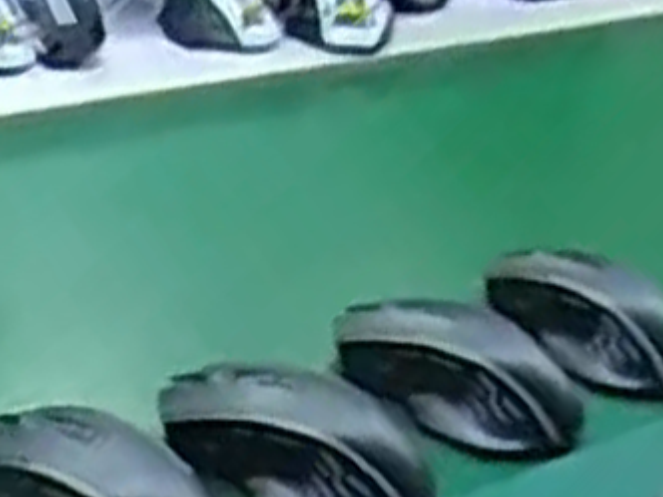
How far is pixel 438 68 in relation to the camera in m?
1.24

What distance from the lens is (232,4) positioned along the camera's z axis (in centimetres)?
115.3

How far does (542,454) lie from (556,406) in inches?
0.89

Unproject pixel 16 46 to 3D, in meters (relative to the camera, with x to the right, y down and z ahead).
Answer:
(-0.207, -0.133, 1.029)

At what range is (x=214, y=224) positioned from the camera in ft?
5.05

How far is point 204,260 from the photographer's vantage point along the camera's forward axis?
1594mm

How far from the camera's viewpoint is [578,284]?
31.22 inches

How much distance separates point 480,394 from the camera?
0.71 m

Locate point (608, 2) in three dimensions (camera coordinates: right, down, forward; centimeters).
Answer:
(24.3, -21.7, 143.3)

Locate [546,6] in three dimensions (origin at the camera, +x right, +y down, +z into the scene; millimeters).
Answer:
(181, -205, 1373)

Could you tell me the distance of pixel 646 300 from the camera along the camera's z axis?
787 millimetres

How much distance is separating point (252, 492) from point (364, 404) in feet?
0.19

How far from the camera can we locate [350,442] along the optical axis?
63.3 centimetres

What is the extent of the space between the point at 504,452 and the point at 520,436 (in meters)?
0.01

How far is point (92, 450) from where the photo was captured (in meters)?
0.59

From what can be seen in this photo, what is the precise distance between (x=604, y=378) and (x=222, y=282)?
863 mm

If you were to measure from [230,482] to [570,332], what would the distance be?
226 mm
